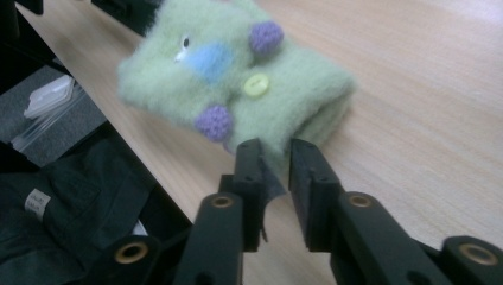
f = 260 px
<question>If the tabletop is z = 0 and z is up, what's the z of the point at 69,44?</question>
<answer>0 mm</answer>
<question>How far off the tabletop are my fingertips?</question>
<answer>25 mm</answer>
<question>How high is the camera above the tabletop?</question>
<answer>128 mm</answer>
